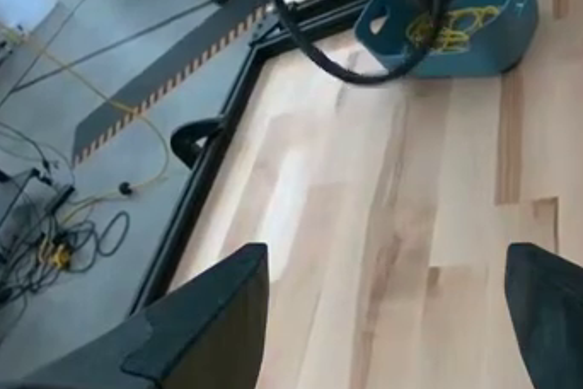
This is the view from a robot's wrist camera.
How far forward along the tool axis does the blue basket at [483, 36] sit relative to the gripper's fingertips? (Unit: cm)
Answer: 34.1 centimeters
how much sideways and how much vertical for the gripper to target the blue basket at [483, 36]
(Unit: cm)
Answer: right 10.0 centimeters and up 0.6 centimeters
